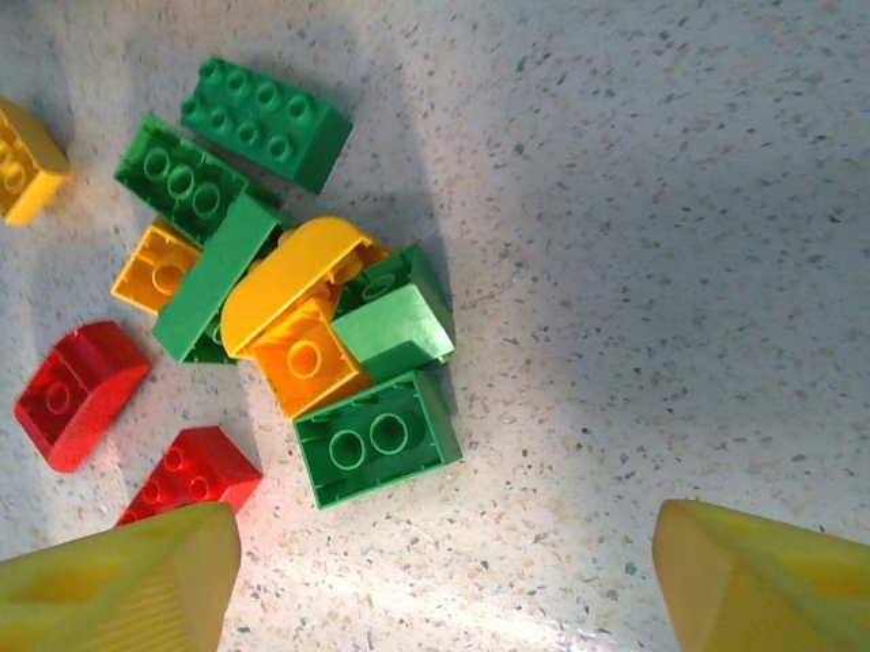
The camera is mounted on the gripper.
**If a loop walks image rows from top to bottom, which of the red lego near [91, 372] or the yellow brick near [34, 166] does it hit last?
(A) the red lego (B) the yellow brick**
(A)

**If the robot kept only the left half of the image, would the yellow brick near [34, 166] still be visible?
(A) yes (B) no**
(A)

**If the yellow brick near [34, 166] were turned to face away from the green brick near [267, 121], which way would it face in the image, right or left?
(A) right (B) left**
(B)

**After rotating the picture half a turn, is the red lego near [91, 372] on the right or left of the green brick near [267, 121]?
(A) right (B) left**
(A)

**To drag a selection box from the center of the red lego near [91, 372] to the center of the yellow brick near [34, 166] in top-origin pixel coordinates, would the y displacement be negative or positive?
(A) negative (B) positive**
(A)

